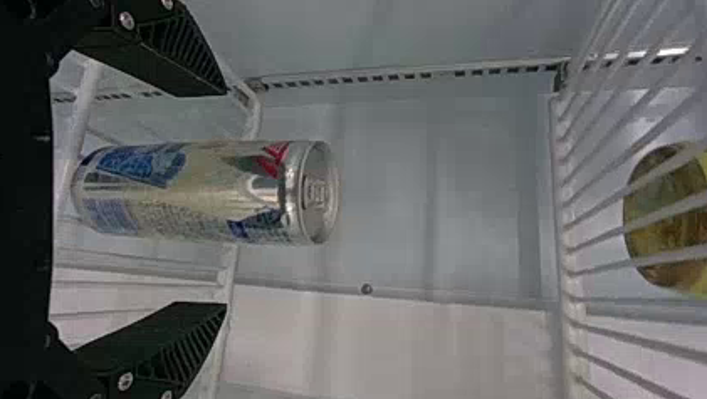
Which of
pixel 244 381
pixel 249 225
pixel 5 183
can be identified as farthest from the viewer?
pixel 244 381

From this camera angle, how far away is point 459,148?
12.96 inches

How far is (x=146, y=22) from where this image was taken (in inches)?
4.59

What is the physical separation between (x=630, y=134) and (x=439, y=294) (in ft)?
0.651

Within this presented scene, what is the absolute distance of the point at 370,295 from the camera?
308mm

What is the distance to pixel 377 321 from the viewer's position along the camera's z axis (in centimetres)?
29.6

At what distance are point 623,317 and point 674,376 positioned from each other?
4.2 cm

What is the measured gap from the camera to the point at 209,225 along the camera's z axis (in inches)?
6.81

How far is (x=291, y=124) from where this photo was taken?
0.375m

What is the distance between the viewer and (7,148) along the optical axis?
7.2cm

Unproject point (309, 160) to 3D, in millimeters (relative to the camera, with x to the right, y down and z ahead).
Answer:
(-20, -18, 165)

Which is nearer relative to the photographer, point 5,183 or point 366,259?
point 5,183

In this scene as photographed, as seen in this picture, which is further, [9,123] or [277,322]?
[277,322]

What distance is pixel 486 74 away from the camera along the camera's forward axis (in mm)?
303

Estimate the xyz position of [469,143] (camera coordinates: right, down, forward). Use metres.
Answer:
(0.105, -0.051, 0.328)

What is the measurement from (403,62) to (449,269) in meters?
0.178

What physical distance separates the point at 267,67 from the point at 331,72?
0.059 meters

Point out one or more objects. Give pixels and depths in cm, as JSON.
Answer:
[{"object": "silver can", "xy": [199, 193], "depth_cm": 17.0}]
